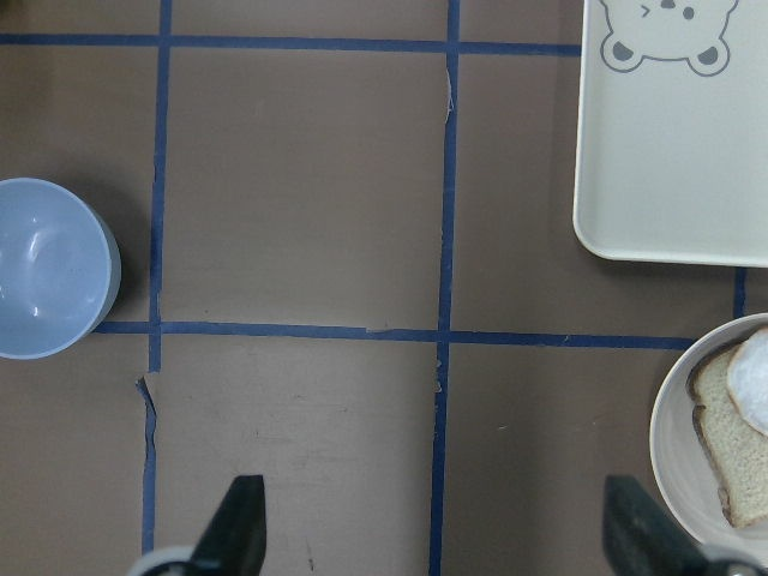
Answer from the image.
Right now, the bread at <735, 447> is 0.390 metres from the gripper tips.
From the fingertips, the distance to the plate at <684, 474> comes to 0.381 metres.
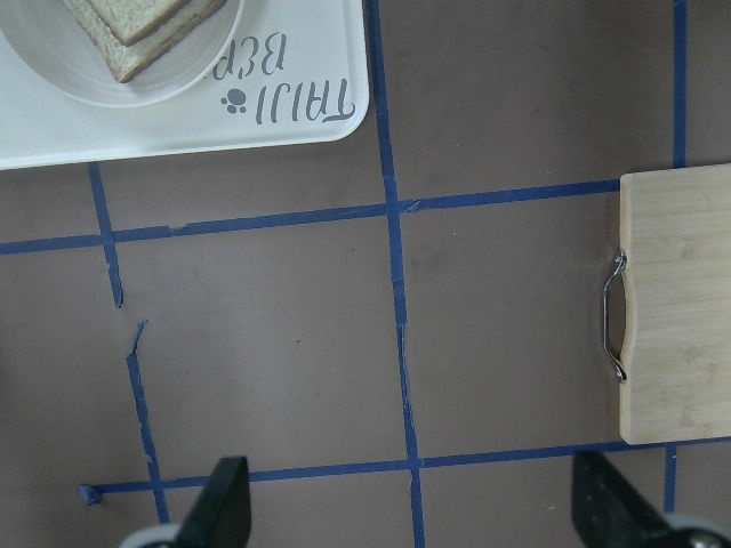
Right now, the bread at <126, 62> is 0.381 metres from the gripper tips.
From the fingertips, the distance to the plate at <41, 31> comes to 0.449 metres.
